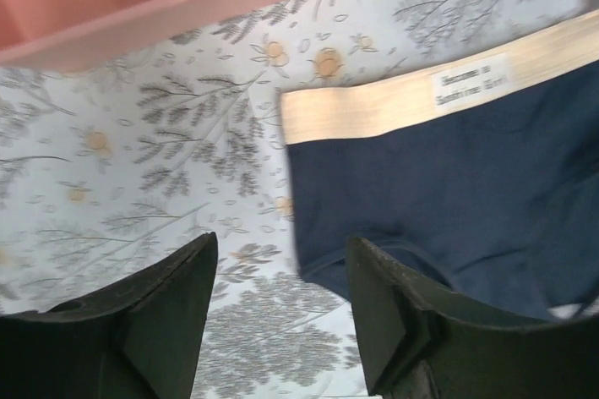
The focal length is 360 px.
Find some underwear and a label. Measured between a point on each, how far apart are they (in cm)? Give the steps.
Underwear: pixel (465, 161), depth ≈ 27.1 cm
Label: pixel (472, 82), depth ≈ 25.6 cm
Difference in the image plane ≈ 5.5 cm
Depth difference = 27.1 - 25.6 = 1.5 cm
Distance = √(difference in the image plane² + depth difference²) = √(5.5² + 1.5²) = 5.7 cm
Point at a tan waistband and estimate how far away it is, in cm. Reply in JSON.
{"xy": [357, 112], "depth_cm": 24.4}
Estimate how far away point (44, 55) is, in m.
0.179
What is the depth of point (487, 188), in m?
0.276
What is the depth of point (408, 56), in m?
0.256
